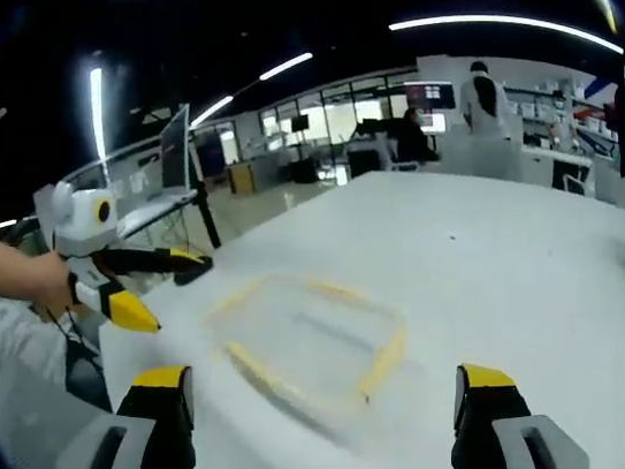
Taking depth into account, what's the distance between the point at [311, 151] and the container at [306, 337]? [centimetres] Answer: 539.7 centimetres
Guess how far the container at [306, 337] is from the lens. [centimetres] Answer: 27.7 centimetres
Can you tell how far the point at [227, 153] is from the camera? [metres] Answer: 5.480 metres
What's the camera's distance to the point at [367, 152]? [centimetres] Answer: 394.0 centimetres
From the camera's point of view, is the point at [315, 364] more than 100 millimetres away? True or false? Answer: True
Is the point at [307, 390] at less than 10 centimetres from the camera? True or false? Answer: False
